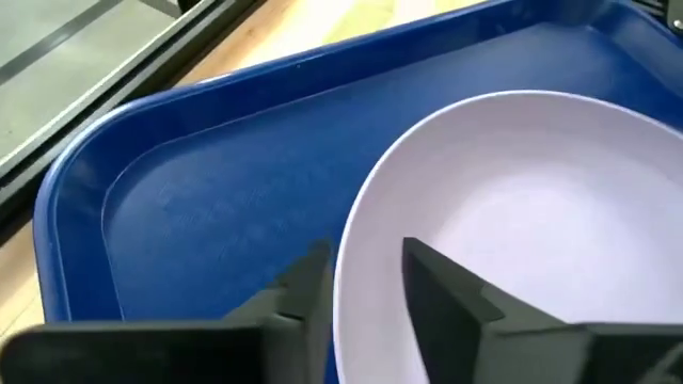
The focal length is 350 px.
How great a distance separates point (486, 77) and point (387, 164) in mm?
143

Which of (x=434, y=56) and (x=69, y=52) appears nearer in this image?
(x=434, y=56)

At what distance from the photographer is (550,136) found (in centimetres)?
18.7

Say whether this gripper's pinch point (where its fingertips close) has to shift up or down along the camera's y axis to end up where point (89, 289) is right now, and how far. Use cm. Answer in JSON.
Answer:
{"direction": "down", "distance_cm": 2.5}

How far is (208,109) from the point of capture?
8.24 inches

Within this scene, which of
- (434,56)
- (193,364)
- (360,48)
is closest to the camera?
(193,364)

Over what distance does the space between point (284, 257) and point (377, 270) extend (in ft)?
0.171

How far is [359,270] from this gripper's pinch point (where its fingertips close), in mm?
41

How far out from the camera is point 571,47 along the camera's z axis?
27.2 centimetres

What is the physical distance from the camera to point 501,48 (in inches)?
10.43

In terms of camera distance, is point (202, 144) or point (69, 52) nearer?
point (202, 144)

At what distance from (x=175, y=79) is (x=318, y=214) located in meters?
0.137

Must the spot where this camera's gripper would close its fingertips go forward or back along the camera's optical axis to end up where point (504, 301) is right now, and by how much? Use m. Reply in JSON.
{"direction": "back", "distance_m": 0.044}

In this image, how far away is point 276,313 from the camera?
0.201 feet

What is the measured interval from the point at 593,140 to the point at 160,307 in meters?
0.239

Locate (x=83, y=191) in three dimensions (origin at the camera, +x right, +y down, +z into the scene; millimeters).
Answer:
(-136, -2, 178)

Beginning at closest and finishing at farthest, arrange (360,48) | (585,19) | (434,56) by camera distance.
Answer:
1. (360,48)
2. (434,56)
3. (585,19)

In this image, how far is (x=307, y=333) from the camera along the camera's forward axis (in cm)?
6.3

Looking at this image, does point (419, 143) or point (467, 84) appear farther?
point (467, 84)

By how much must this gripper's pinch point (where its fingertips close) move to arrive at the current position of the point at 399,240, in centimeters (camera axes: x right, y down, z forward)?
(1.7, 0.3, 6.0)

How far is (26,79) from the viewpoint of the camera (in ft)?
4.274

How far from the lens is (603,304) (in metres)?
0.169

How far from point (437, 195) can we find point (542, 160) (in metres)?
0.067

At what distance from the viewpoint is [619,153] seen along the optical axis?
0.181m

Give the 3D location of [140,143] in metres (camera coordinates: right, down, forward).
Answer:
(-0.118, -0.030, 0.200)

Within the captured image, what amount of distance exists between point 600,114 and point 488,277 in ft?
0.336

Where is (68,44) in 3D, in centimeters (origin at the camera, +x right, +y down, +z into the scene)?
(-112.3, -61.6, 139.7)
